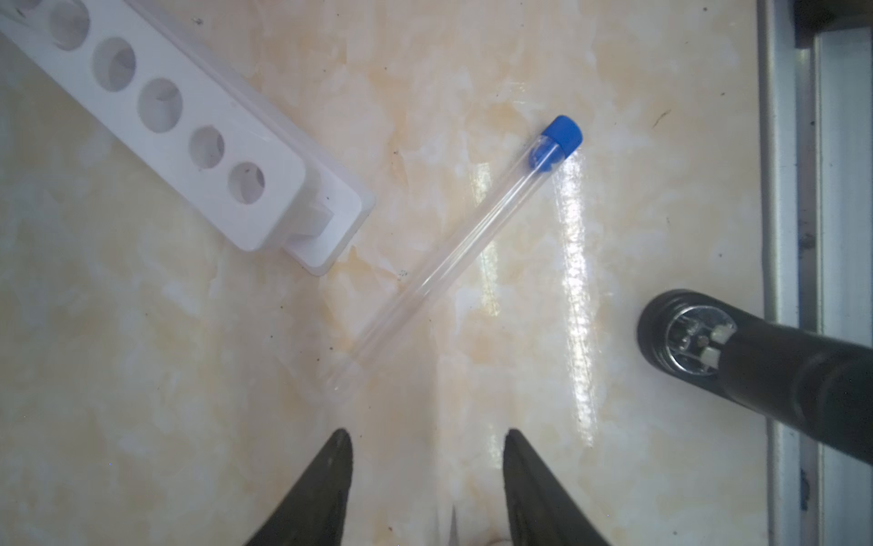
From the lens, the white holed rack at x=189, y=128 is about 105 mm away.
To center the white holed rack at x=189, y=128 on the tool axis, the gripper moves 79 mm left and 82 mm up.
